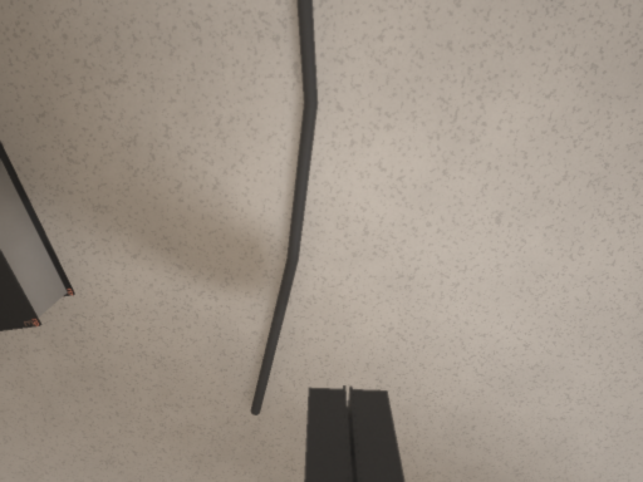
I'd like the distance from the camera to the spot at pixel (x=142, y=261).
140 millimeters
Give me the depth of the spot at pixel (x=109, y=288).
145 millimeters
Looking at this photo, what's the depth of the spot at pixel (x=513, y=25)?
108 millimeters
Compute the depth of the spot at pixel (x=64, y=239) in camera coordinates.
137 millimeters
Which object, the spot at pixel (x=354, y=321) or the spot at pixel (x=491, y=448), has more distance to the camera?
the spot at pixel (x=491, y=448)
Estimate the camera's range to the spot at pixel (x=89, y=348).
157 millimeters
